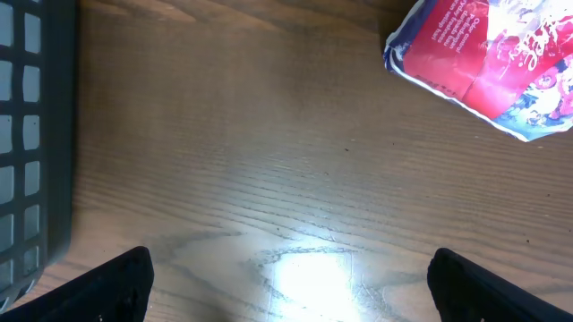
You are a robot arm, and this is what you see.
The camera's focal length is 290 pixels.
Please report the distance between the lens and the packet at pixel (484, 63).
17.8 centimeters

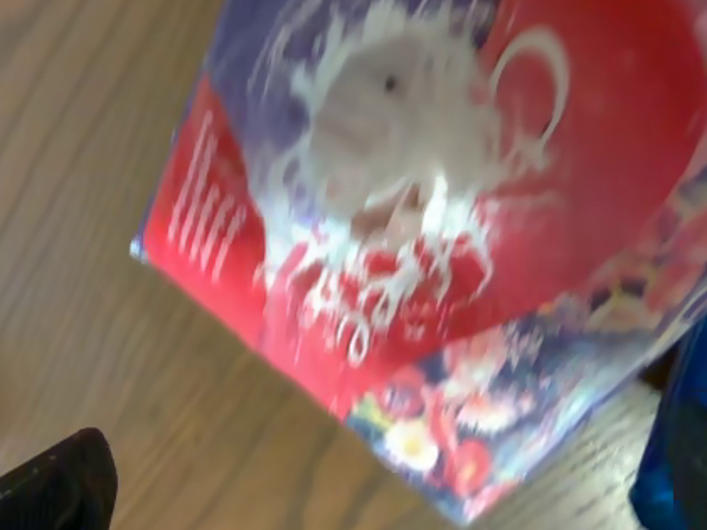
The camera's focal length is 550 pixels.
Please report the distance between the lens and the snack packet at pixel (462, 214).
9.9 centimeters

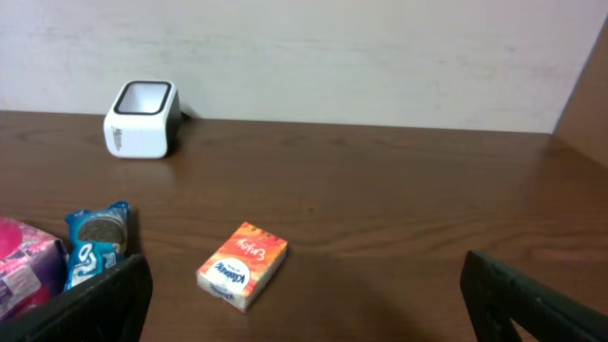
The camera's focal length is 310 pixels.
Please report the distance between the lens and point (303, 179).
43.6 centimeters

